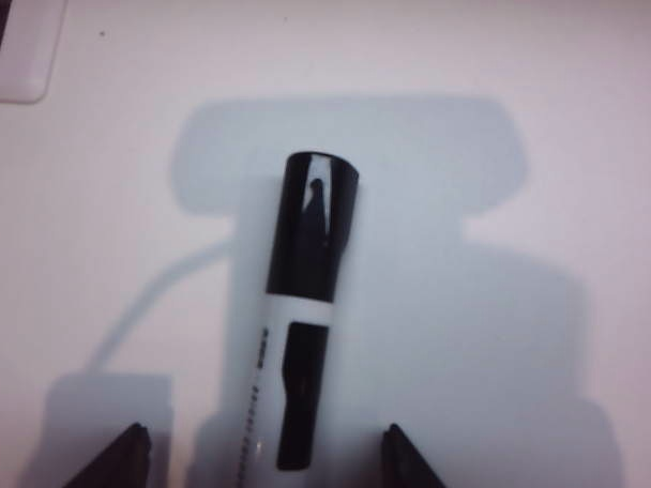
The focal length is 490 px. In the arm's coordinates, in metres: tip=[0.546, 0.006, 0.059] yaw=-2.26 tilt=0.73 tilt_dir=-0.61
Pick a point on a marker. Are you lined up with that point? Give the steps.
Marker: pixel (319, 187)
Where the gripper would land if lowered vertically: (270, 442)
Gap right in the picture ≈ 0.009 m
Gap up in the picture ≈ 0.052 m
Picture right, in the arm's axes = (cos(yaw), sin(yaw)) = (cos(-2.26), sin(-2.26)) = (-0.636, -0.772)
Picture up, in the arm's axes = (-sin(yaw), cos(yaw)) = (0.772, -0.636)
Move = gap right × picture right + gap up × picture up = 0.009 × (-0.636, -0.772) + 0.052 × (0.772, -0.636) = (0.034, -0.040) m
Target = tip + move = (0.546, 0.006) + (0.034, -0.040) = (0.580, -0.034) m
Distance to move = √(0.034² + (-0.040)²) = 0.052 m
Lined up (within 0.02 m)? 0.052 ≥ 0.02, so no
